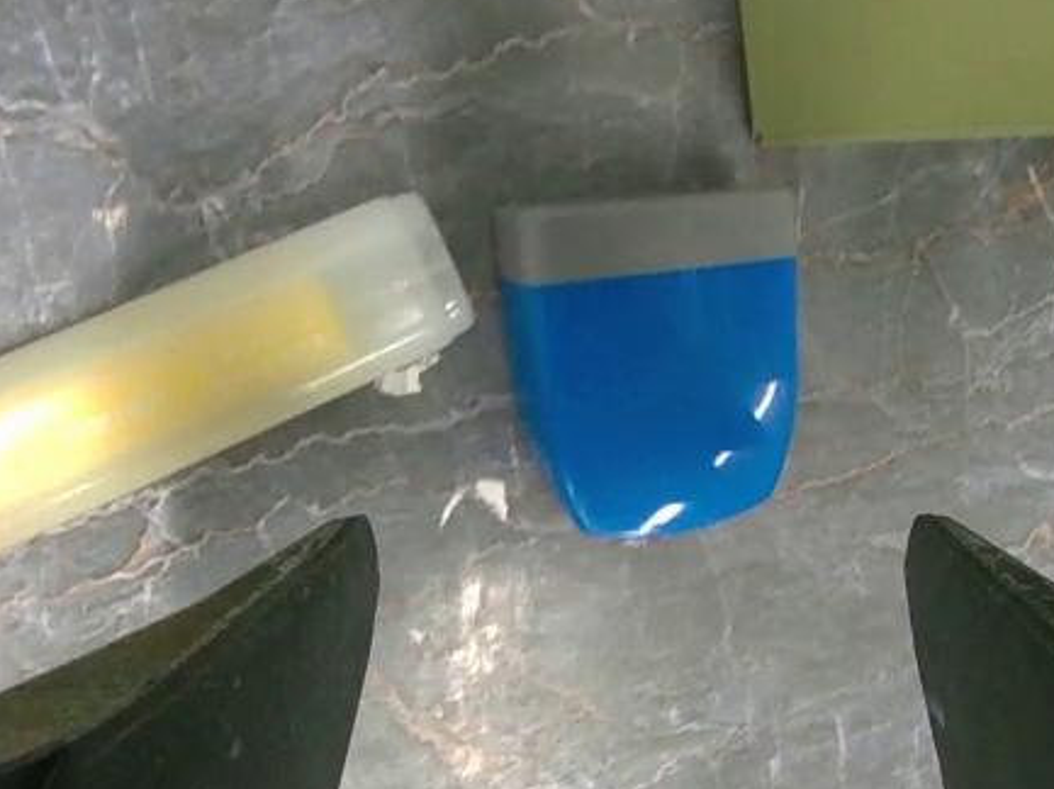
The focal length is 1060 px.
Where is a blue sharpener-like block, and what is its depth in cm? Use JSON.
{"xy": [648, 283], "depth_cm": 15.3}
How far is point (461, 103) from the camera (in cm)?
15.9
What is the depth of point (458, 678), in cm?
17.9
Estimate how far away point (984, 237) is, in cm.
19.8
